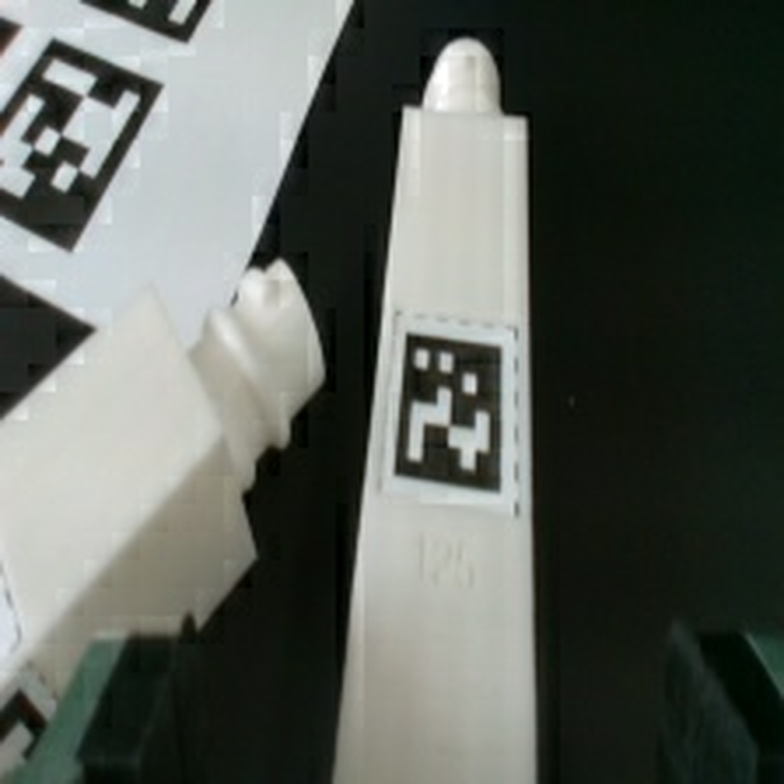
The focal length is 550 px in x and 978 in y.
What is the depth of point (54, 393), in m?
0.11
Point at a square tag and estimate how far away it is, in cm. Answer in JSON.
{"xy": [453, 390], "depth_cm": 10.9}
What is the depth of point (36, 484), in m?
0.10
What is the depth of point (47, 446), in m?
0.10
